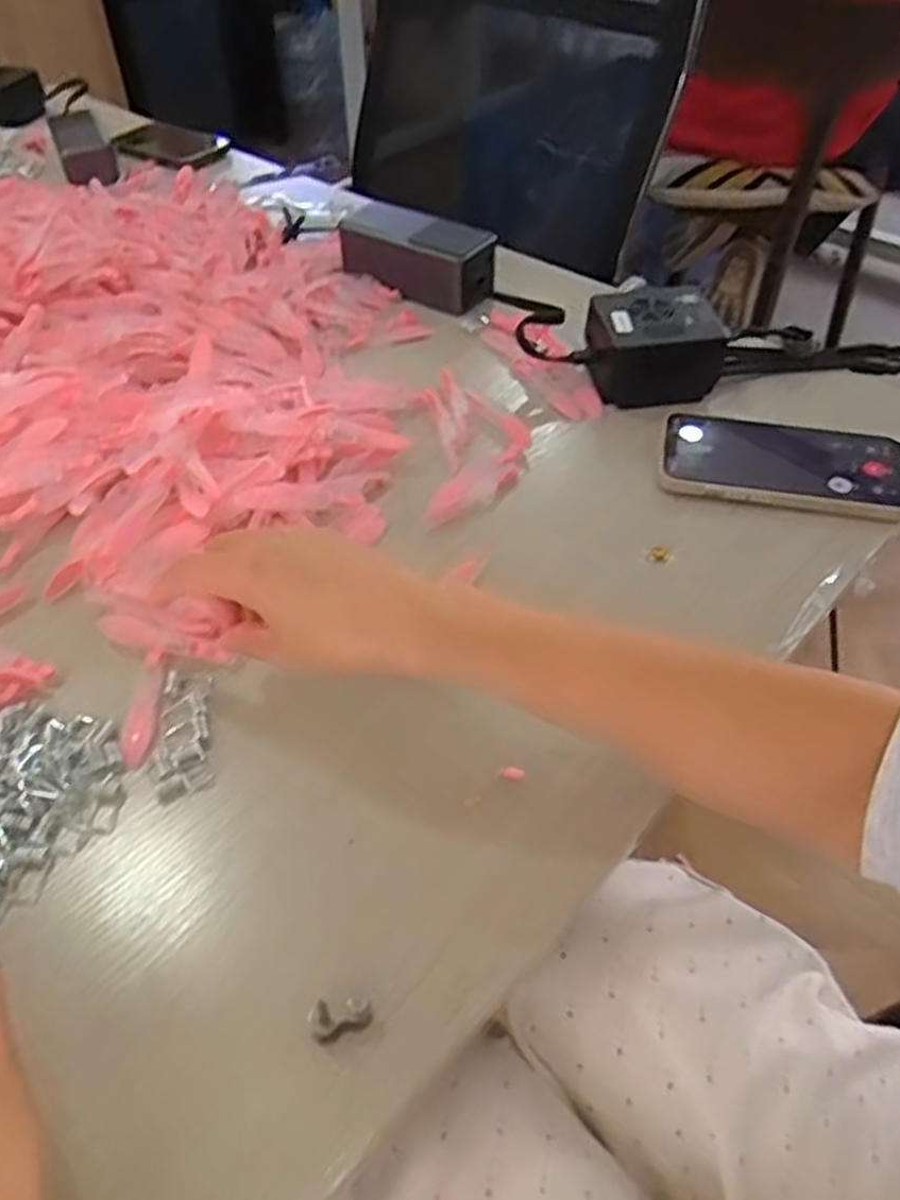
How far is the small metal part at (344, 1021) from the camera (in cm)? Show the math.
Edges: (308, 1020), (373, 1020)
Real size ≈ 2.5 cm
Apparent size = 373 − 308 = 65 px
Focal length ≈ 830 px
Distance = focal length × real size ÷ apparent size = 830 × 2.5 ÷ 65 = 31.9 cm
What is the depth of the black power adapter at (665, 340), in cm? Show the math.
Edges: (584, 339), (729, 339)
Real size ≈ 10.0 cm
Apparent size = 729 − 584 = 145 px
Distance = focal length × real size ÷ apparent size = 830 × 10.0 ÷ 145 = 57.2 cm
